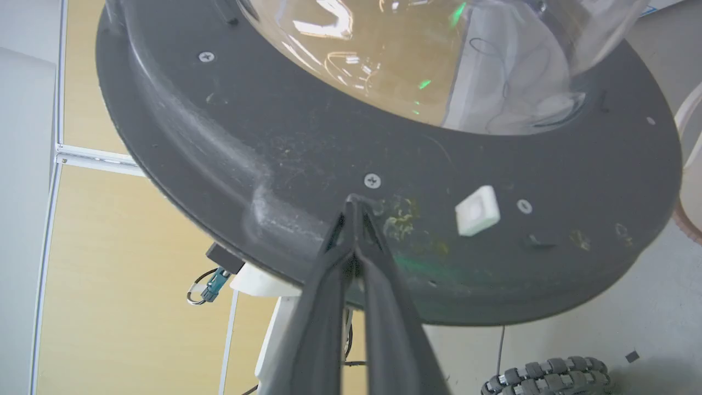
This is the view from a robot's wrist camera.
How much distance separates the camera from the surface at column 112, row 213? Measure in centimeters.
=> 73.5 centimetres
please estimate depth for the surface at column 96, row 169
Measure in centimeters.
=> 72.6 centimetres
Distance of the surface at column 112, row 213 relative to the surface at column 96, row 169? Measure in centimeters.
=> 12.9 centimetres
